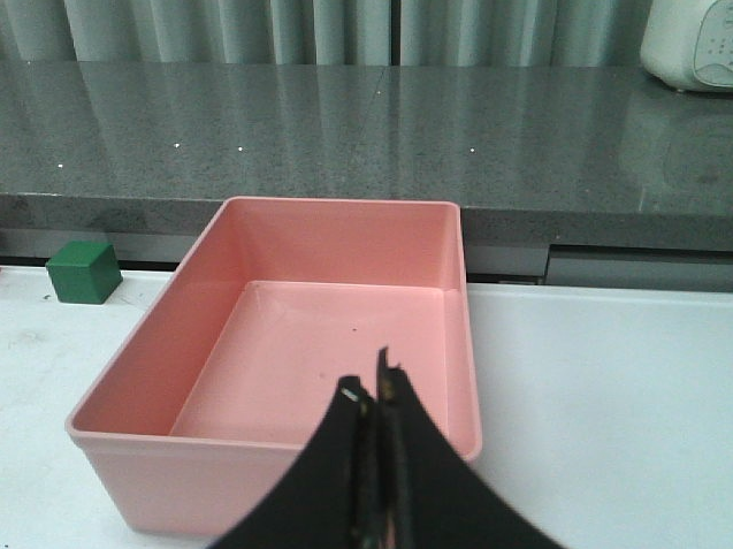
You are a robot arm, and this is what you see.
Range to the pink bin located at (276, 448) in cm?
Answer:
31
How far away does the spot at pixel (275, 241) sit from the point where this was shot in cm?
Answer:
60
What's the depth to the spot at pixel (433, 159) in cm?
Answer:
69
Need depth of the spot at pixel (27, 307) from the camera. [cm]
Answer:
60
